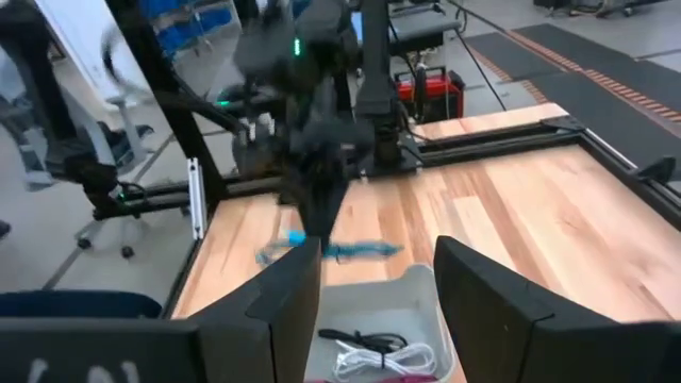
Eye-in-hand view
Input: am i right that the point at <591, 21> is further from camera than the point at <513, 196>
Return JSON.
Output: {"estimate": true}
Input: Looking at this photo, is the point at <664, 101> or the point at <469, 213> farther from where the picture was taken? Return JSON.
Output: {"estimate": "point at <664, 101>"}
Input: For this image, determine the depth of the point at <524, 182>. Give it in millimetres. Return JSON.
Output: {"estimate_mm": 604}
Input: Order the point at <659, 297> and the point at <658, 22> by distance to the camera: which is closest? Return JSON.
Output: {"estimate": "point at <659, 297>"}
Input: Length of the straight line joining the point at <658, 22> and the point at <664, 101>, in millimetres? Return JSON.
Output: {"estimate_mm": 1879}
